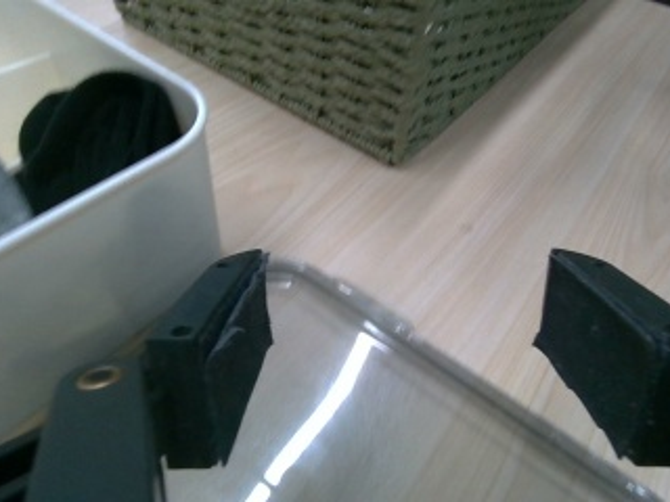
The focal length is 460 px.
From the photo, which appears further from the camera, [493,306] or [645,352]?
[493,306]

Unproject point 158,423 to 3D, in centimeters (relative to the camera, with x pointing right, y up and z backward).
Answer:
(-2.7, -2.7, -7.1)

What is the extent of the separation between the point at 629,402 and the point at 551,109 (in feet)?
0.90

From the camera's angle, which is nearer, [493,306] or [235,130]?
[493,306]

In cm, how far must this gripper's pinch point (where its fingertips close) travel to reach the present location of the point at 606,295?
4.8

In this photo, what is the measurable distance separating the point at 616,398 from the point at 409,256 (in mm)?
143

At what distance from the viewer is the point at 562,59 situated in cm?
33.7

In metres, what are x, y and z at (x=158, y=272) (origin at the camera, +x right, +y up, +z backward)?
(-0.063, -0.008, -0.168)

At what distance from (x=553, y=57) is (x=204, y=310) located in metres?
0.36

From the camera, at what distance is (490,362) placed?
0.594 ft

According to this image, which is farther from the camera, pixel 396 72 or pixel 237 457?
pixel 396 72

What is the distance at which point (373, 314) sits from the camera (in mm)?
192

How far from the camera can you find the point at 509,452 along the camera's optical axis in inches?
6.20

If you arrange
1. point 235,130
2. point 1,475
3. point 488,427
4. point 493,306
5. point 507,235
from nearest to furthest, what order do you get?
point 1,475 → point 488,427 → point 493,306 → point 507,235 → point 235,130

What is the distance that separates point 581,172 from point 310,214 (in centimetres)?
16.0

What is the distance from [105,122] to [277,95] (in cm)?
13.6

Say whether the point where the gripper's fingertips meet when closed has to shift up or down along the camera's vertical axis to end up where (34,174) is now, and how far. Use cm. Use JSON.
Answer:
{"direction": "up", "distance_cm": 3.1}

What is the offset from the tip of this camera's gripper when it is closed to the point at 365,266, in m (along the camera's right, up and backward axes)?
(-0.002, 0.000, -0.097)

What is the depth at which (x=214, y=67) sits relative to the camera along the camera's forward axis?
303 mm

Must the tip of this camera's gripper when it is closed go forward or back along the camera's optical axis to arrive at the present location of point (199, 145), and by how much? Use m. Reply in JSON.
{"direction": "forward", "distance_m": 0.037}

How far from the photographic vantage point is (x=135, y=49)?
321 mm

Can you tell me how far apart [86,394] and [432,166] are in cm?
22.1

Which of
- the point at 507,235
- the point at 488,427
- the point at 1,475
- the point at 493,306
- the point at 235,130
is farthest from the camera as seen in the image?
the point at 235,130

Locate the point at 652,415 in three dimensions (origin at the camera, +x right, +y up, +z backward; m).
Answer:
(0.049, -0.025, -0.067)

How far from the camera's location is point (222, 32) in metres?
0.28

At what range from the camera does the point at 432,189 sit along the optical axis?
0.797ft

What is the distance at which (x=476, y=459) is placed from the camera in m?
0.16
